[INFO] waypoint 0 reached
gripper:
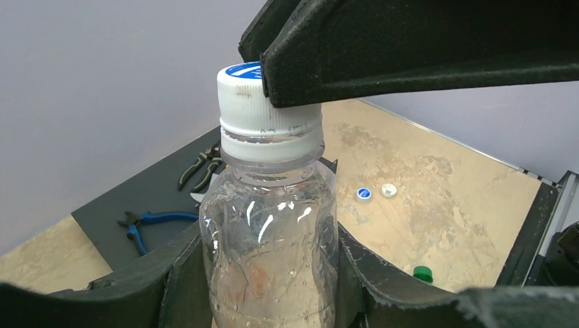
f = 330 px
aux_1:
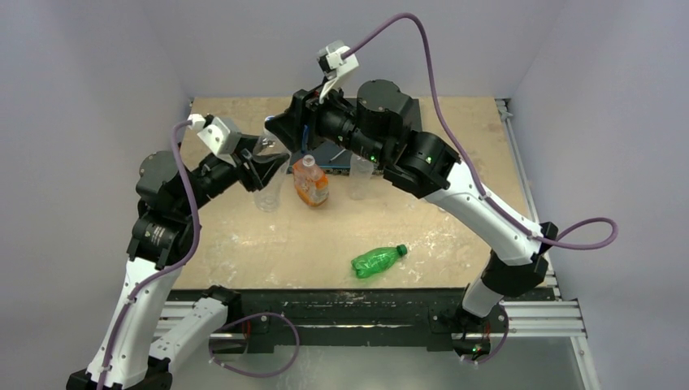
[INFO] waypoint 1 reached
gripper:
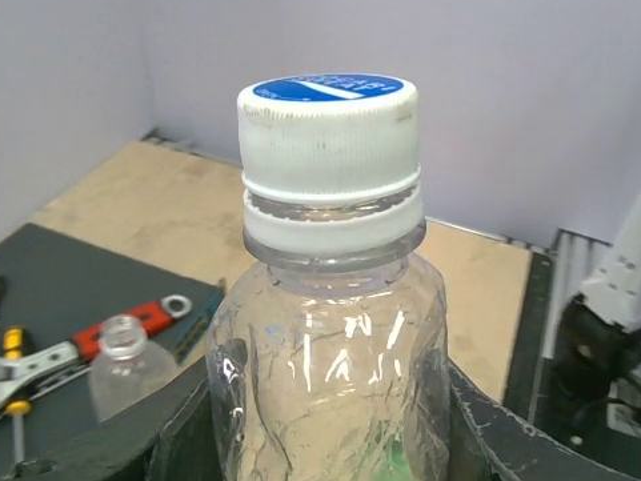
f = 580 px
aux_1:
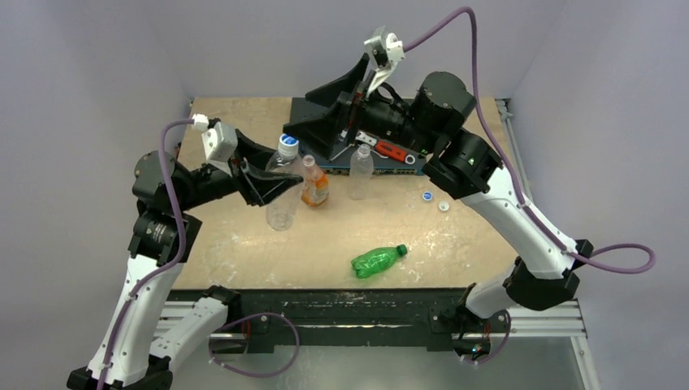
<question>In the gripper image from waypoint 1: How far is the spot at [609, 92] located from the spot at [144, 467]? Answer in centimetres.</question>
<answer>Approximately 80.7 centimetres.</answer>
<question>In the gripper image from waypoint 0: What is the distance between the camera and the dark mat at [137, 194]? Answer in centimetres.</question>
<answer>Approximately 63.9 centimetres.</answer>
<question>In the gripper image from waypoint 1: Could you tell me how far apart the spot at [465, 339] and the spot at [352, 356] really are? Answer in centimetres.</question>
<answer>Approximately 65.3 centimetres.</answer>
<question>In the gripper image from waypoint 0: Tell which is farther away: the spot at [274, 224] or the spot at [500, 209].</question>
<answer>The spot at [500, 209].</answer>
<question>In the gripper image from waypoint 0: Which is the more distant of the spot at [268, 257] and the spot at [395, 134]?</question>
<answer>The spot at [395, 134].</answer>
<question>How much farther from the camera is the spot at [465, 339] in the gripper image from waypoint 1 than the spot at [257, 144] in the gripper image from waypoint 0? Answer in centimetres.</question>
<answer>62.8 centimetres.</answer>
